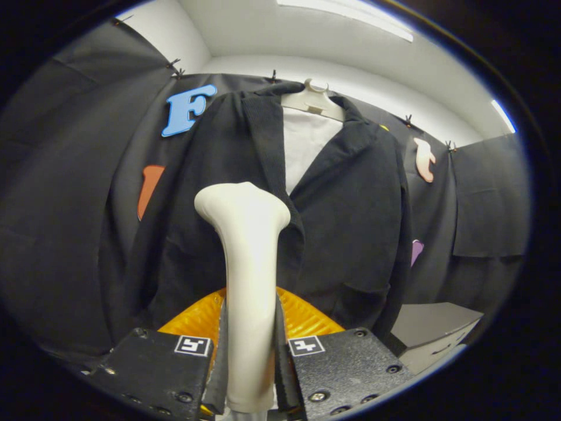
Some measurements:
> Judge whether the garment steamer lies more than 0.056m away from the camera.
Yep
> Find a dark jacket and give the pixel.
(337, 216)
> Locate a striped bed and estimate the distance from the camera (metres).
Not in frame
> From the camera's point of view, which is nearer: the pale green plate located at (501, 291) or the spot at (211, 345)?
Can't see any pale green plate
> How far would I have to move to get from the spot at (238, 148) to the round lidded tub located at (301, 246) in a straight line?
Round lidded tub not visible
